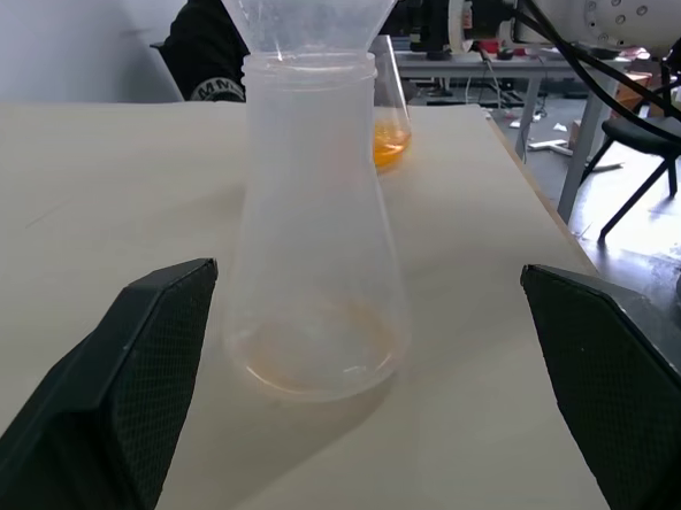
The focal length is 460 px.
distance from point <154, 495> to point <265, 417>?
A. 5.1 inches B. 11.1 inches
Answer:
A
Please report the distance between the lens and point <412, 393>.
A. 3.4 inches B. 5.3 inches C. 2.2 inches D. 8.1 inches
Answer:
D
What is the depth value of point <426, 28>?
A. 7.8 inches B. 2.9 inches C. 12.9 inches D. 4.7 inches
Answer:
C
